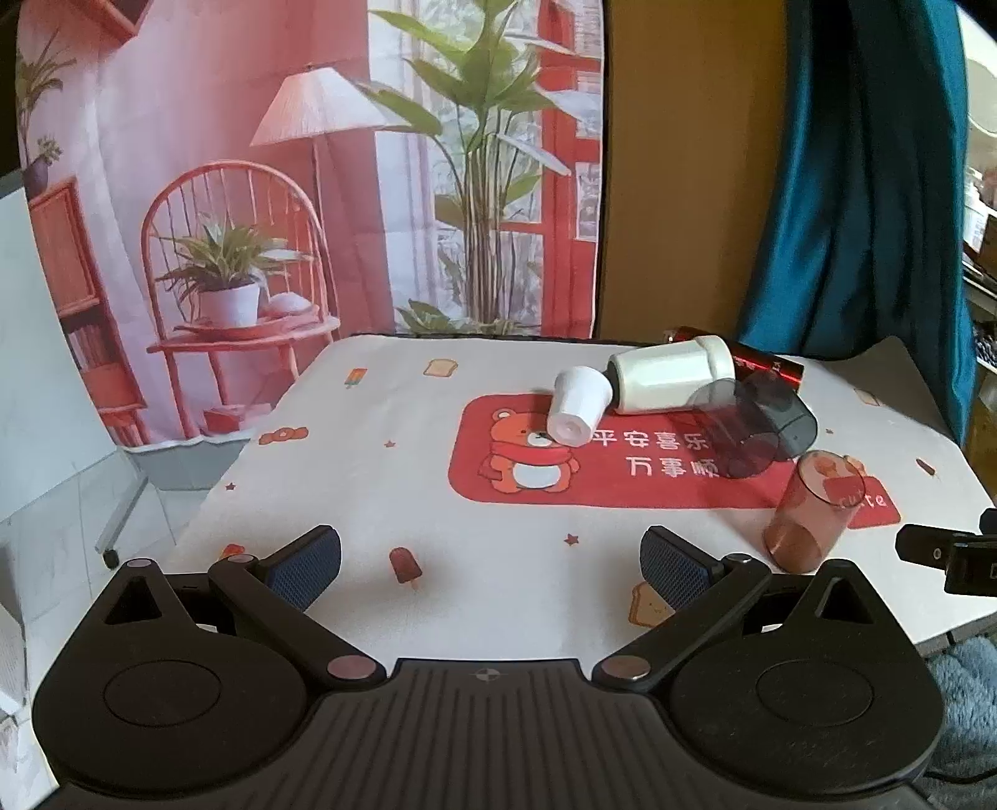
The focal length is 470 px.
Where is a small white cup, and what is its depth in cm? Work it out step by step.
Position in the image: (583, 392)
Edges: (557, 442), (593, 369)
Apparent size = √((593 - 557)² + (442 - 369)²) = 81 px
Physical size ≈ 8.4 cm
Depth = focal length × physical size / apparent size = 470 × 8.4 / 81 = 48.7 cm
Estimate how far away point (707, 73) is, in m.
0.475
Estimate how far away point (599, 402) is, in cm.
45.9
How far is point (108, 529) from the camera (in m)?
0.904
